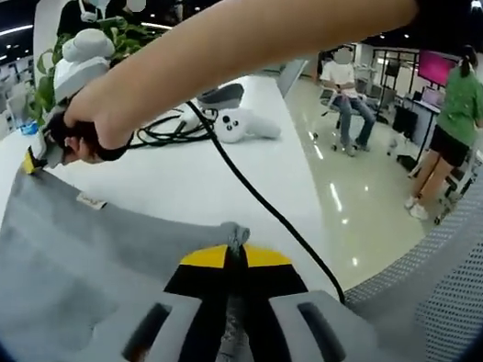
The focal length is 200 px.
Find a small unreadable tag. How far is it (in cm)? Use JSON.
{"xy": [91, 202], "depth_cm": 20.2}
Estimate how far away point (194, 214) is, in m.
0.218
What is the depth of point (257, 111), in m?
0.585
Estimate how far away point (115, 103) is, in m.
0.108
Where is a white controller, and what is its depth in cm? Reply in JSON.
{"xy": [236, 124], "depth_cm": 38.0}
